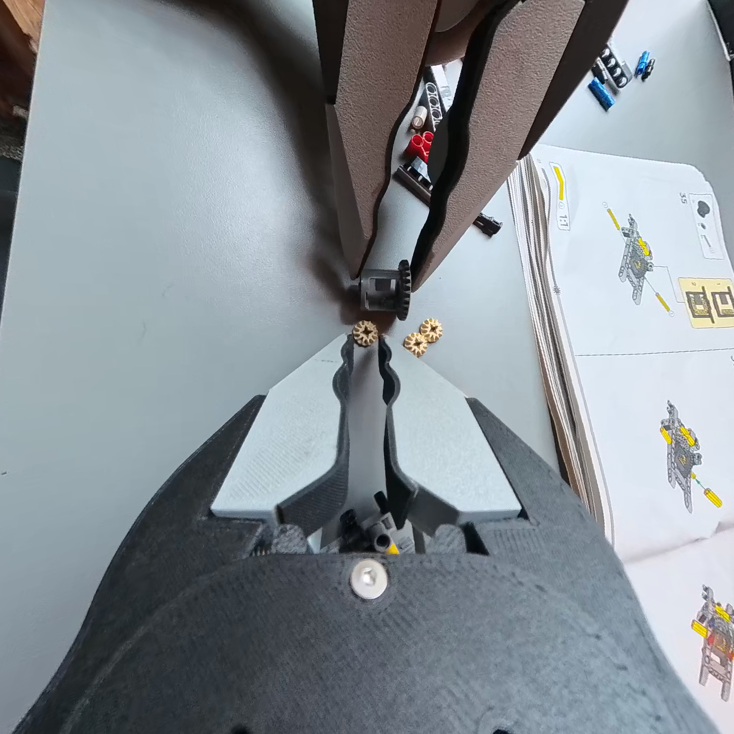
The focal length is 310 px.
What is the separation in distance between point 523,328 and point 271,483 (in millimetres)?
174

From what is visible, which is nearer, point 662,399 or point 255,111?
point 255,111

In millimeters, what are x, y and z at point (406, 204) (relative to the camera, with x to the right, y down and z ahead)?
(22, -93, 175)

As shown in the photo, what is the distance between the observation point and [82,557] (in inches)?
4.56

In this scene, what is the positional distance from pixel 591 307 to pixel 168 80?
0.860ft

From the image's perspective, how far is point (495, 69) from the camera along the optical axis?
98 millimetres

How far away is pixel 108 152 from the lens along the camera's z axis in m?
0.136

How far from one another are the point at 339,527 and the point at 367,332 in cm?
9.4

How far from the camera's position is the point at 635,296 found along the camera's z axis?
0.697 feet

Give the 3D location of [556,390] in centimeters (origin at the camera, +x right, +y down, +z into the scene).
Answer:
(11.1, 1.4, 18.1)

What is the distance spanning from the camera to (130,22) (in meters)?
0.146

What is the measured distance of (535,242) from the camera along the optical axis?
19.3 cm

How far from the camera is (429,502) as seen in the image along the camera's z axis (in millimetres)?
67

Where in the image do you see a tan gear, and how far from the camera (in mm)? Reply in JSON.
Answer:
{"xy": [364, 333], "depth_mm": 157}

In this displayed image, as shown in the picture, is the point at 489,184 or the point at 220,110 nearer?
the point at 489,184

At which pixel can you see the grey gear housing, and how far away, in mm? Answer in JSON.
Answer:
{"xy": [379, 292], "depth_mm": 149}

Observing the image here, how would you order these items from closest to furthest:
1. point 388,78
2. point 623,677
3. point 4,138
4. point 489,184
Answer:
point 623,677 < point 388,78 < point 489,184 < point 4,138

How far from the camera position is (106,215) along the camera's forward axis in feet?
0.437

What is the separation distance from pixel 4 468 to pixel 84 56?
0.179 m
